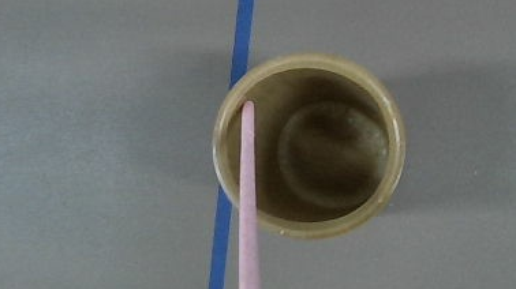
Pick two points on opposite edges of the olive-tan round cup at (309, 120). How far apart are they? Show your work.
Physical size ~ 8.3 cm
Opposite edges: (309, 53), (309, 237)
Size in pixels = 237 - 53 = 184 px
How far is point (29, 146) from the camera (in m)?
0.446
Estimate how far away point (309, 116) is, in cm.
38.0
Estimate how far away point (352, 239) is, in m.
0.395
